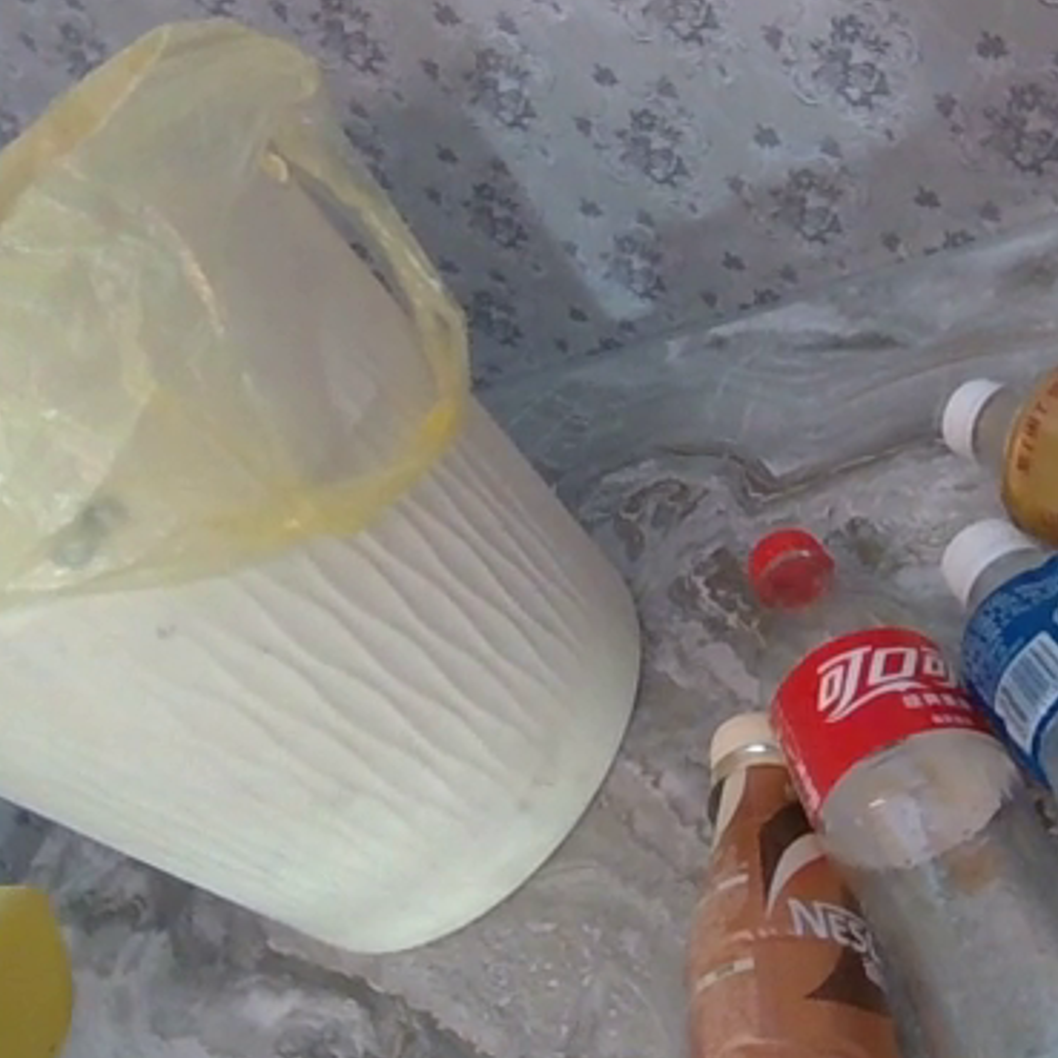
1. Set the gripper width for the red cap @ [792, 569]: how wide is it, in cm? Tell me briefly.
I'd estimate 3.2cm.
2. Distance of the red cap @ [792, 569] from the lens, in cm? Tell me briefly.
42.0cm or so.
